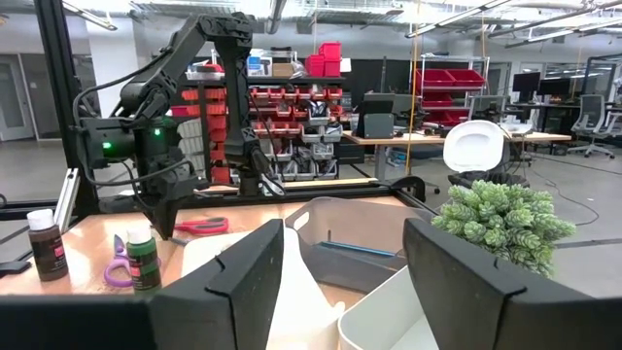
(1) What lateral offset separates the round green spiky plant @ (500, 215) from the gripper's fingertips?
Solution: Close to 213 millimeters to the right.
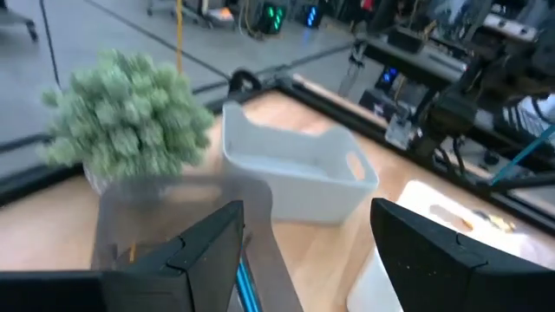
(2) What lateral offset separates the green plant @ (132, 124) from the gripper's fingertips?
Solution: Close to 133 millimeters to the left.
